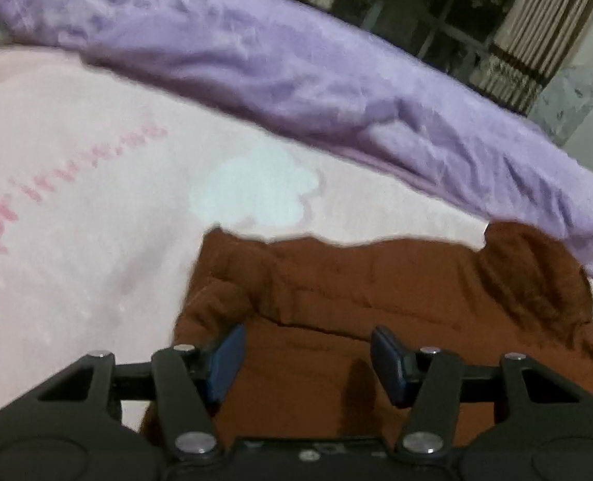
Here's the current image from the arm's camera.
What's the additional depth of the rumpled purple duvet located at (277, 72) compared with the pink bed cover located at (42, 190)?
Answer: around 21.3 cm
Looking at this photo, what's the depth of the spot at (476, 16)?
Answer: around 268.5 cm
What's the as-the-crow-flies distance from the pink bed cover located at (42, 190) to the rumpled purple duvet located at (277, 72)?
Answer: around 30.9 cm
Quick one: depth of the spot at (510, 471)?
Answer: around 4.6 cm
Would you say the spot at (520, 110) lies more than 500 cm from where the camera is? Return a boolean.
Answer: false
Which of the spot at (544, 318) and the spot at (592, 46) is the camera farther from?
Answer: the spot at (592, 46)
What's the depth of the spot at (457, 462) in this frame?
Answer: around 5.3 cm
